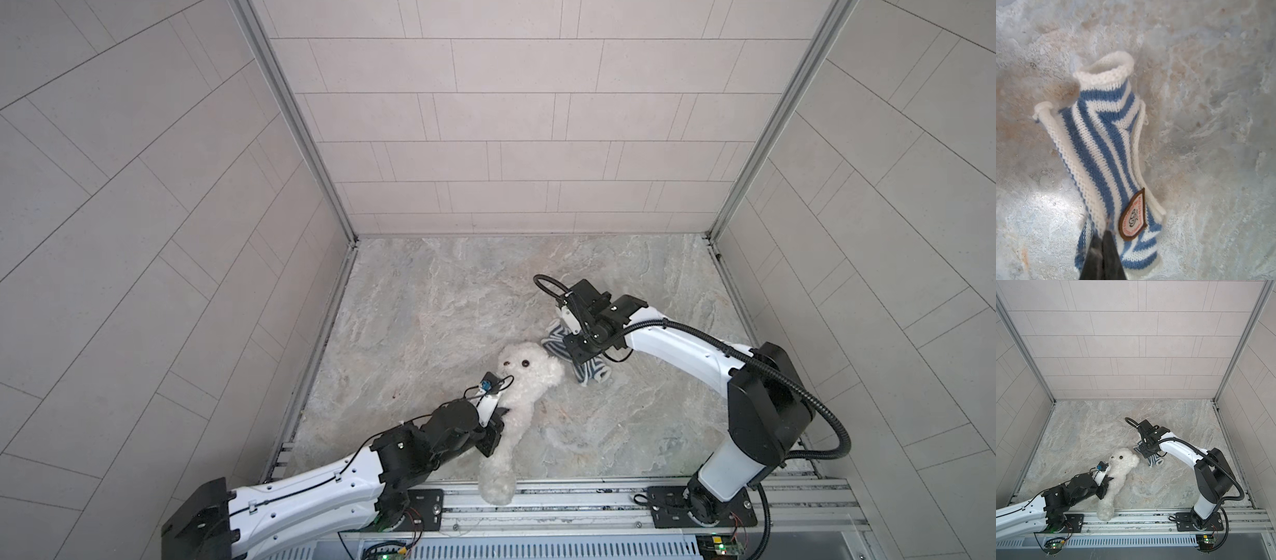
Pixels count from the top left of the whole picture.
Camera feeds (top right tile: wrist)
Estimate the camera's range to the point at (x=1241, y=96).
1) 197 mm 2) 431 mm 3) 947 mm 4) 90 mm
1
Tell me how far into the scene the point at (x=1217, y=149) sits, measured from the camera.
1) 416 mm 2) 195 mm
2
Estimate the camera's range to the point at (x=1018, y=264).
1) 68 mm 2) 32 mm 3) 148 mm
3
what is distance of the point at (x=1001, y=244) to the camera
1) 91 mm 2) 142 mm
2
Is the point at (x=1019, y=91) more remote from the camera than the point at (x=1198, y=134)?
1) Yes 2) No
2
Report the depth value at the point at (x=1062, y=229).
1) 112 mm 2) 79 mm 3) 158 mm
3
